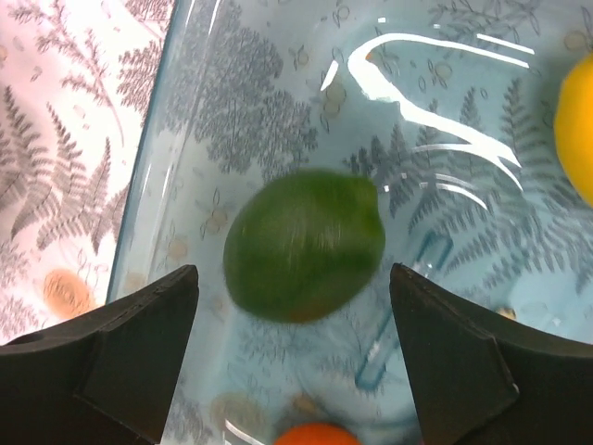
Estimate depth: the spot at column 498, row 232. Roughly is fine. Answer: 188 mm
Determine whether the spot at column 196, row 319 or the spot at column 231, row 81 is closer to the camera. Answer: the spot at column 231, row 81
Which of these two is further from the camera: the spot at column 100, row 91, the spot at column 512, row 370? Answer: the spot at column 100, row 91
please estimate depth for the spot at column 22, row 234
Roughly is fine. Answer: 249 mm
